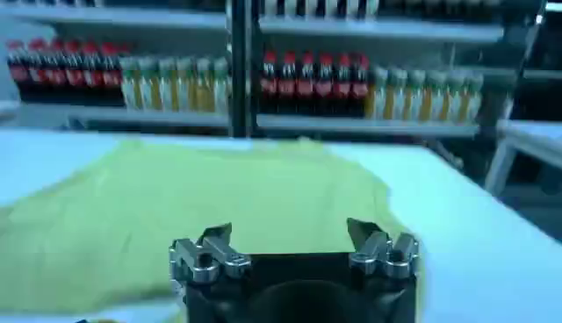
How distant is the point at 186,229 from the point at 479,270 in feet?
0.93

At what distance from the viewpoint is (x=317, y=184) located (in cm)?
38.5

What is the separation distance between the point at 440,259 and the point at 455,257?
0.053 ft

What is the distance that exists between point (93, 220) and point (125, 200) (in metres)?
0.04

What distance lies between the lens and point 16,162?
1.280 feet

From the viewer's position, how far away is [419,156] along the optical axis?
0.48 metres

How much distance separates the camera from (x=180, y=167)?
0.41 metres

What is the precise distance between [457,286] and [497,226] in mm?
126

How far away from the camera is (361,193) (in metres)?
0.38

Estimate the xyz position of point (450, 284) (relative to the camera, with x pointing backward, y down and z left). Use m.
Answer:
(-0.252, 0.103, -0.145)

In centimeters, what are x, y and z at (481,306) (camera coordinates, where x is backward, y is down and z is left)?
(-23.3, 11.3, -16.0)

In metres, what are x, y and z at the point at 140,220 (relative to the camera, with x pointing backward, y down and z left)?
(-0.302, 0.056, 0.151)

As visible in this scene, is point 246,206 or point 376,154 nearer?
point 246,206

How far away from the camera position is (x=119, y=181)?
365mm

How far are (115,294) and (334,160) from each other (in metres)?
0.33

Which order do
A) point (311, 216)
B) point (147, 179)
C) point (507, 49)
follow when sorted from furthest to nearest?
point (507, 49) > point (147, 179) > point (311, 216)

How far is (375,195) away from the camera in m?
0.37

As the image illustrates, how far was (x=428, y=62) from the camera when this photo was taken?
108.9cm

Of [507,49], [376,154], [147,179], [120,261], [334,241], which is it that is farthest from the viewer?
[507,49]

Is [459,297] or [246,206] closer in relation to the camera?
[459,297]

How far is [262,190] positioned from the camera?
0.36 meters

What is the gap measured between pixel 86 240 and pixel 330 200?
0.850 feet

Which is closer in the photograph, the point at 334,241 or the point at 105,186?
the point at 334,241
